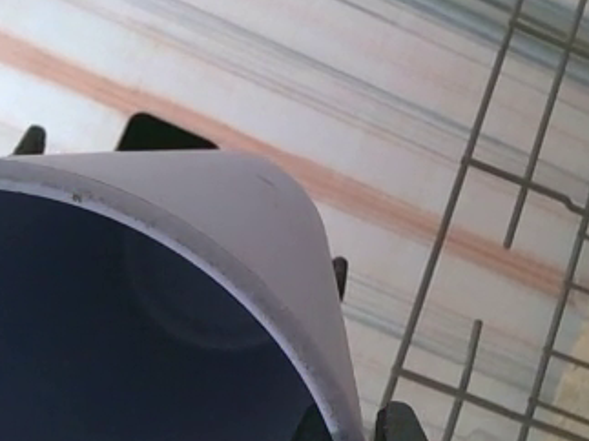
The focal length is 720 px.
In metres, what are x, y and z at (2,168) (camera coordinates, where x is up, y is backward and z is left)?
(0.005, -0.075, 0.030)

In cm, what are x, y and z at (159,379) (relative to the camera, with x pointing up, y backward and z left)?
(-3.8, -17.8, 3.2)

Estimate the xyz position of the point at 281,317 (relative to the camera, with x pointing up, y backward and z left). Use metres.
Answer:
(-0.010, -0.074, 0.001)

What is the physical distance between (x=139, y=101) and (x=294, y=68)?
6.54 inches

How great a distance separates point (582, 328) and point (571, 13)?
33.0 cm

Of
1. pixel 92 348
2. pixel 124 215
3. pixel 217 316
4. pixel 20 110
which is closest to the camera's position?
pixel 124 215

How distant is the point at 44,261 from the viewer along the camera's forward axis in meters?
0.154

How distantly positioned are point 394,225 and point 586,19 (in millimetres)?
299

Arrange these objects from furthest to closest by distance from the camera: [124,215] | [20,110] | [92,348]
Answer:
[20,110], [92,348], [124,215]

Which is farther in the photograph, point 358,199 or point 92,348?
point 358,199

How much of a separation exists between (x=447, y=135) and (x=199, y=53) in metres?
0.279

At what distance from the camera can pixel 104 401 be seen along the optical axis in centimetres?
16.3

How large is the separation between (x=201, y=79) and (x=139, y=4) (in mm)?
102

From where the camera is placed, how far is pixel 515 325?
30.20 inches

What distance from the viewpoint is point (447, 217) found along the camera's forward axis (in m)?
0.393

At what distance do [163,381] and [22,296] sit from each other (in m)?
0.044

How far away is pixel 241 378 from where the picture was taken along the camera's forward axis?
0.183m

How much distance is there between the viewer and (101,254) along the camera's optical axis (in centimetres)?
17.5

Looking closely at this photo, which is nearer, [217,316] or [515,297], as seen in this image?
[217,316]

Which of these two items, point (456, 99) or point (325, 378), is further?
point (456, 99)

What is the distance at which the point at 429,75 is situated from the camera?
2.526 ft

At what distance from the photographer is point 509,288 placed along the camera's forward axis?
76.8cm

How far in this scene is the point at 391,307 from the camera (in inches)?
30.04
